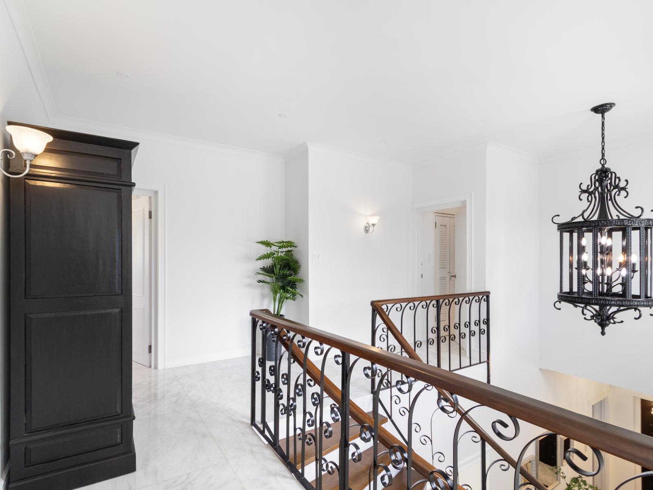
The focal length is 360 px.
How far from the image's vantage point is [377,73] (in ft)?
9.04

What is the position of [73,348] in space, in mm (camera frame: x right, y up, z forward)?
(-1429, -587, 2023)

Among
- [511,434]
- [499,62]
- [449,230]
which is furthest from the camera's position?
[449,230]

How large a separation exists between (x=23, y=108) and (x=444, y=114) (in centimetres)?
340

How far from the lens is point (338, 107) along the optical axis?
3.37m

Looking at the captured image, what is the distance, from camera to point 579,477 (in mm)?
5270

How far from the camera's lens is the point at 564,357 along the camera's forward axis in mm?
4762

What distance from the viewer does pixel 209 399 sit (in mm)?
3184

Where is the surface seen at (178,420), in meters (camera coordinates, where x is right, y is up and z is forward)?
(-1.15, -1.37, 2.79)

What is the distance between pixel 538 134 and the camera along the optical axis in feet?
13.3

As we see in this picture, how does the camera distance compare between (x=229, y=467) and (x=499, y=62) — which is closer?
(x=229, y=467)

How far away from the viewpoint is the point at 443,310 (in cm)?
579

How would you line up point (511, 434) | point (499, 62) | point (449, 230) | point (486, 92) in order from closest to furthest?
point (499, 62) → point (486, 92) → point (511, 434) → point (449, 230)

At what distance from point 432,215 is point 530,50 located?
3.32m

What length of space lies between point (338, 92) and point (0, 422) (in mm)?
3092

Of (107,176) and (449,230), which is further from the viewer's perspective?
(449,230)

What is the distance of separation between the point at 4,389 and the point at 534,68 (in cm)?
395

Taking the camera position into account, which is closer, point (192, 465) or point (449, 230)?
point (192, 465)

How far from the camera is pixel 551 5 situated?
6.63ft

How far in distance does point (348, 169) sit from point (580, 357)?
3871 millimetres

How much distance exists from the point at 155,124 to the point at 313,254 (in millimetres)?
2252

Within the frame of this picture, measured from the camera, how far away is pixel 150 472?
2.14 metres

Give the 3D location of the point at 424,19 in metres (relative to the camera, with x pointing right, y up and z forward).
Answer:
(0.58, 1.35, 2.14)
